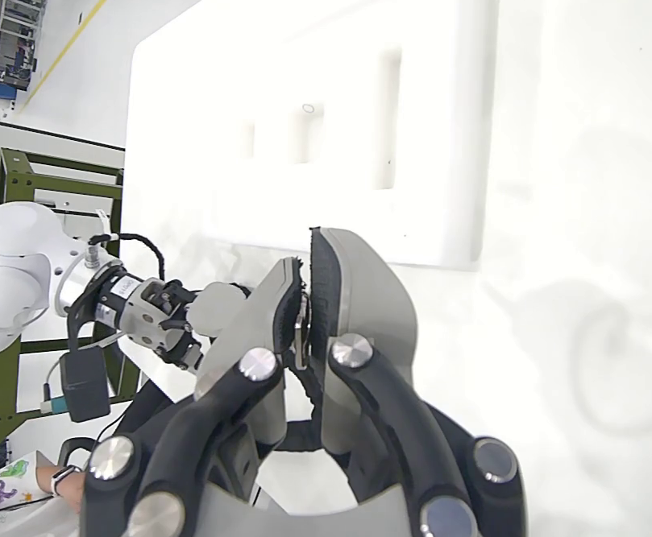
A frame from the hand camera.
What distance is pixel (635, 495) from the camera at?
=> About 0.199 m
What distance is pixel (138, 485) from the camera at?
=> About 0.069 m
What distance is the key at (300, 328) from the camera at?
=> About 0.115 m
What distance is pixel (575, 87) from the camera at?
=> About 0.212 m
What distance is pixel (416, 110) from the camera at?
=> About 0.249 m
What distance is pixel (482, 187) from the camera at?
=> About 0.253 m
